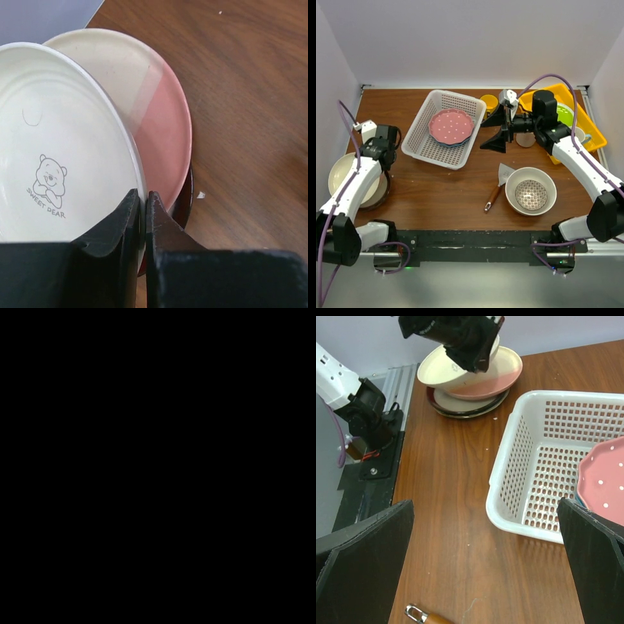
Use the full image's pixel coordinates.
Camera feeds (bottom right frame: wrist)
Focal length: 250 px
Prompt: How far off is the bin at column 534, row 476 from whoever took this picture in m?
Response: about 0.463 m

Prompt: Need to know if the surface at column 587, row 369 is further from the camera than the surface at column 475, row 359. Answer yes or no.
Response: yes

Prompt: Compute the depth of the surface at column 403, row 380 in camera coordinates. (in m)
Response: about 0.727 m

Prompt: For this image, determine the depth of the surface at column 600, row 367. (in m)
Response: about 0.594 m

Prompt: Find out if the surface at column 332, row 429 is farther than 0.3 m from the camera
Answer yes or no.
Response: yes

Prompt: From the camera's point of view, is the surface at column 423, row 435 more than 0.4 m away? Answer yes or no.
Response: yes

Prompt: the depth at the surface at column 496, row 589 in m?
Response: about 0.377 m

